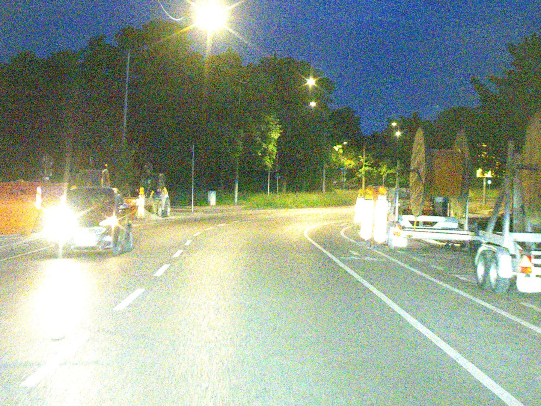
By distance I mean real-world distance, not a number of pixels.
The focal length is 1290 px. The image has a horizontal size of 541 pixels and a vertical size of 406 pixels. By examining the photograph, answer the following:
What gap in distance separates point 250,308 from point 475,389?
5952 millimetres

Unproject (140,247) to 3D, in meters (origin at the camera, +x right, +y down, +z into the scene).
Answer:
(-2.96, 1.00, 29.17)

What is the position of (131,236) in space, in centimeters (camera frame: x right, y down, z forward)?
(-317, 75, 2922)

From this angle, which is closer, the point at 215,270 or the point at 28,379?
the point at 28,379

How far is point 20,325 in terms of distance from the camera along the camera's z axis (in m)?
14.0

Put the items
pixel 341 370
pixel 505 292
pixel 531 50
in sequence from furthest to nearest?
pixel 531 50 → pixel 505 292 → pixel 341 370

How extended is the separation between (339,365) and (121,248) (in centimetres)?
1804

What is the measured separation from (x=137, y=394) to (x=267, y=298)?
7648 millimetres

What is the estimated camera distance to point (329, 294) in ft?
58.7

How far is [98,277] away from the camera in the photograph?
20.4 meters

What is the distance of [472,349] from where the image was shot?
40.8 ft

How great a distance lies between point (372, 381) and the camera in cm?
1026

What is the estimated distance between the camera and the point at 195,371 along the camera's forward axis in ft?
35.1

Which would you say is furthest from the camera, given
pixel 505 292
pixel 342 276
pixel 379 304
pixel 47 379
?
pixel 342 276

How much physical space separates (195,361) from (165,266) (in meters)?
11.8

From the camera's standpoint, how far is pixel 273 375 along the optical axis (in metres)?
10.5

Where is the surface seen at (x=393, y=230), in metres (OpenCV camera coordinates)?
(3.18, 0.72, 33.36)

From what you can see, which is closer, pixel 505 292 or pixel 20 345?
pixel 20 345

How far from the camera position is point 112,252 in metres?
27.1

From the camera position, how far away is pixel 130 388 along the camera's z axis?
9763 millimetres

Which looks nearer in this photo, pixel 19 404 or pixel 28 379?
pixel 19 404

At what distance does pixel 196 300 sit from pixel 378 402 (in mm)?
7528

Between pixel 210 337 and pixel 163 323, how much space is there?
1.33 metres
